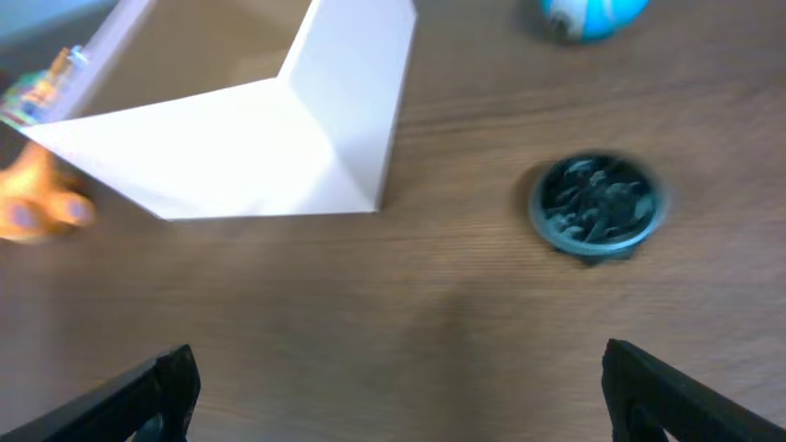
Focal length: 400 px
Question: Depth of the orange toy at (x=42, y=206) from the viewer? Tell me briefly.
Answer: That's 327 millimetres.

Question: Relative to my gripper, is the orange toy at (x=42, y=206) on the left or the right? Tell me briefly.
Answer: Hmm, left.

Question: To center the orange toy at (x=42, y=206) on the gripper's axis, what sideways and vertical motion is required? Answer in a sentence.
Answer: It's 289 millimetres to the left and 55 millimetres down in the gripper's frame.

